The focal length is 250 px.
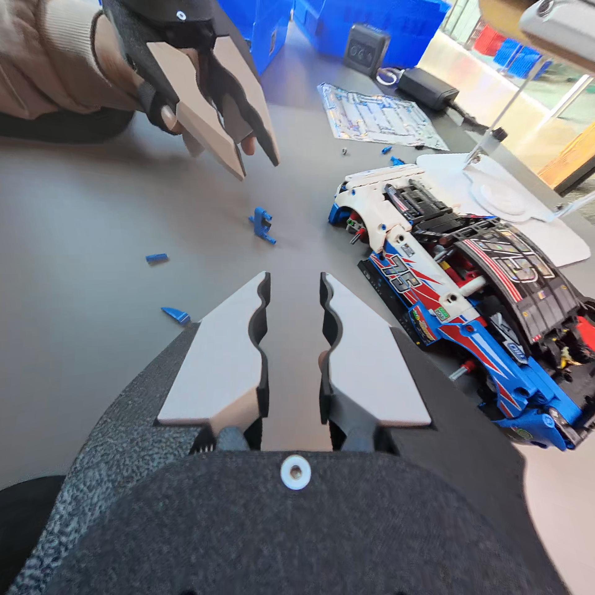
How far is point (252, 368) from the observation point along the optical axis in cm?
7.6

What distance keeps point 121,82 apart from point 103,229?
13.4 centimetres

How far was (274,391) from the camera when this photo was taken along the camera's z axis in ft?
0.58

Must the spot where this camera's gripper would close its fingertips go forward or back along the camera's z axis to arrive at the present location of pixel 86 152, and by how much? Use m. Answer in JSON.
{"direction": "forward", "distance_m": 0.108}

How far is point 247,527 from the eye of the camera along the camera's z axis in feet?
0.14

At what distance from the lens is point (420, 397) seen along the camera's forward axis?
0.07 metres

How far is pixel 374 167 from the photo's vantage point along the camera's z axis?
34.7cm

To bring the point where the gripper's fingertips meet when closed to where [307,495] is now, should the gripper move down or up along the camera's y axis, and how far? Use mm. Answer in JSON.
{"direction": "down", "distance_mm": 51}

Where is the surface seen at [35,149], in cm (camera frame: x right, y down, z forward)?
(-26.2, -14.8, 25.0)

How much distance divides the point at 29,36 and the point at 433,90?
0.57 meters

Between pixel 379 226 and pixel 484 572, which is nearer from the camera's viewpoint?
pixel 484 572

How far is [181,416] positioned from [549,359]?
229 mm

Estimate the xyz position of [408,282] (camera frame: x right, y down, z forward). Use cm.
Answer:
(9.5, -1.3, 21.4)

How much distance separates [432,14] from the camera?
518mm

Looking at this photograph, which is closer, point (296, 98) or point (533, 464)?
point (533, 464)

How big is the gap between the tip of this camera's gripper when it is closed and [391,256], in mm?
111

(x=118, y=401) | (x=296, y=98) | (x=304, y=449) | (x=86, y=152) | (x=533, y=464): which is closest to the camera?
(x=118, y=401)

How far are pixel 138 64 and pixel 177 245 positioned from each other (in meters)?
0.12

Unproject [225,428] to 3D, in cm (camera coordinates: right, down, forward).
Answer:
(-1.9, 3.4, 6.4)

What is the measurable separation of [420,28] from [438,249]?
64.6 cm

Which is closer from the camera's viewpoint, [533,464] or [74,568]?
[74,568]

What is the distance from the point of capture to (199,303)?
199mm

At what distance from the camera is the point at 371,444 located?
58mm

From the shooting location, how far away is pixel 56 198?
0.23 m

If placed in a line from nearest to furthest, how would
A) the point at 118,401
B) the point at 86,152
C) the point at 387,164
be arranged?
the point at 118,401 < the point at 86,152 < the point at 387,164

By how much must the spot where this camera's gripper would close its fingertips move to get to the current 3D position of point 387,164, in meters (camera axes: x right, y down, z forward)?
(0.129, -0.175, 0.203)
